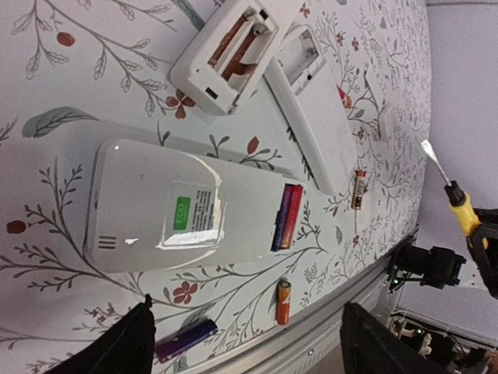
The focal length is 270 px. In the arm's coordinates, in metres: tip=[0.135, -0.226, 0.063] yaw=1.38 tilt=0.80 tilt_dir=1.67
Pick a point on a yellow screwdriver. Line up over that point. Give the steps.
Yellow screwdriver: pixel (461, 206)
Spot straight below the gripper: (172, 263)
Offset right in the image ≈ 0.171 m
Offset up in the image ≈ 0.017 m
Image right, in the arm's axes = (cos(yaw), sin(yaw)) = (cos(1.38), sin(1.38)) = (0.190, 0.982)
Image up, in the arm's axes = (-sin(yaw), cos(yaw)) = (-0.982, 0.190)
Move = offset right × image right + offset up × image up = 0.171 × (0.190, 0.982) + 0.017 × (-0.982, 0.190) = (0.016, 0.171) m
Target = tip + move = (0.135, -0.226) + (0.016, 0.171) = (0.151, -0.055) m
Distance to move = √(0.016² + 0.171²) = 0.172 m
Lined up before the move (within 0.02 m)? 0.172 ≥ 0.02, so no
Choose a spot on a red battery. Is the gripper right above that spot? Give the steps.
Red battery: pixel (284, 284)
Spot straight below the gripper: (172, 263)
Offset right in the image ≈ 0.091 m
Offset up in the image ≈ -0.055 m
Image right, in the arm's axes = (cos(yaw), sin(yaw)) = (cos(1.38), sin(1.38)) = (0.190, 0.982)
Image up, in the arm's axes = (-sin(yaw), cos(yaw)) = (-0.982, 0.190)
Move = offset right × image right + offset up × image up = 0.091 × (0.190, 0.982) + (-0.055) × (-0.982, 0.190) = (0.071, 0.079) m
Target = tip + move = (0.135, -0.226) + (0.071, 0.079) = (0.206, -0.147) m
Distance to move = √(0.071² + 0.079²) = 0.106 m
Lined up (within 0.02 m)? 0.106 ≥ 0.02, so no
